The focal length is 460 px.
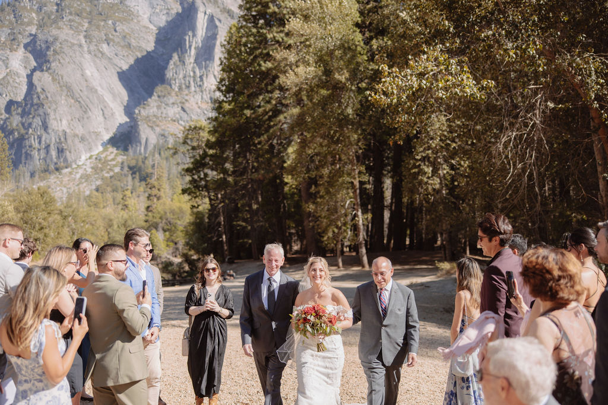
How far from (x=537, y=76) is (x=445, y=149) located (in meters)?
9.17

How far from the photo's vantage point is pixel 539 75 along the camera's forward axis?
12.1 meters

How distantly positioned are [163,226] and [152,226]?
4.58 meters

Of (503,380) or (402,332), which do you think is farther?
(402,332)

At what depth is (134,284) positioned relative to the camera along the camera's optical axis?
5359 mm

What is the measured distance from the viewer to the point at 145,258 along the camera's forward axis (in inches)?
227

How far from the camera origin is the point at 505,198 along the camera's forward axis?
46.0 feet

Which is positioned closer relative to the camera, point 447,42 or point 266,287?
point 266,287

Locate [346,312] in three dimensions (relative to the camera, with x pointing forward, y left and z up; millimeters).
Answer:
(5387, -496, -1284)

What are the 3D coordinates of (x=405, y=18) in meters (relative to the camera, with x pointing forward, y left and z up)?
(17.34, -3.81, 6.93)

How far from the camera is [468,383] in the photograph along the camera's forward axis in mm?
4754

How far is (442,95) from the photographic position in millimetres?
11180

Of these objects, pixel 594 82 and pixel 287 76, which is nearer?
pixel 594 82

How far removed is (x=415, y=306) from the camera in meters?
5.44

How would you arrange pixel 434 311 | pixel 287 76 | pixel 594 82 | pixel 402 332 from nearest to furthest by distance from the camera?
pixel 402 332 < pixel 594 82 < pixel 434 311 < pixel 287 76

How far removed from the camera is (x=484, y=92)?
1238 centimetres

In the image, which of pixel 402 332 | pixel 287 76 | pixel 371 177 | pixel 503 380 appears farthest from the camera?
pixel 371 177

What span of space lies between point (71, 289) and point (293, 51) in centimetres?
2226

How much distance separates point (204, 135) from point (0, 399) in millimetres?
38732

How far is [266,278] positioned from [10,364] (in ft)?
8.96

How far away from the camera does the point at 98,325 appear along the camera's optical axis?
13.4 ft

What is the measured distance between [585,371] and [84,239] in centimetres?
599

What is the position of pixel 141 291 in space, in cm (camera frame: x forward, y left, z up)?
(518, 183, -100)
